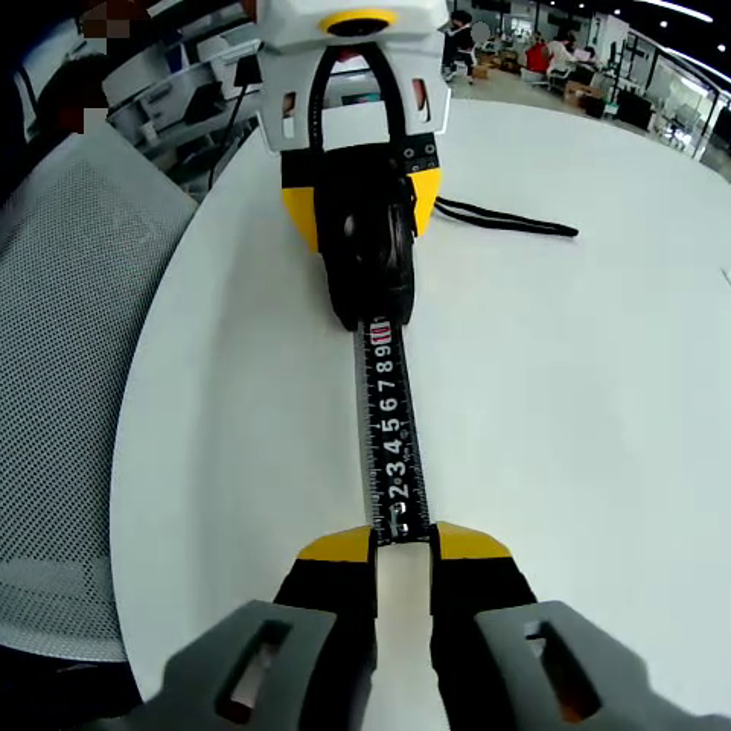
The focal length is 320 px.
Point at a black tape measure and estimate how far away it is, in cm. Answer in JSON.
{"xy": [390, 442], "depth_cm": 13.7}
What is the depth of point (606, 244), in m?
0.21
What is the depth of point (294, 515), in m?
0.13
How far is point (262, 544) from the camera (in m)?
0.13
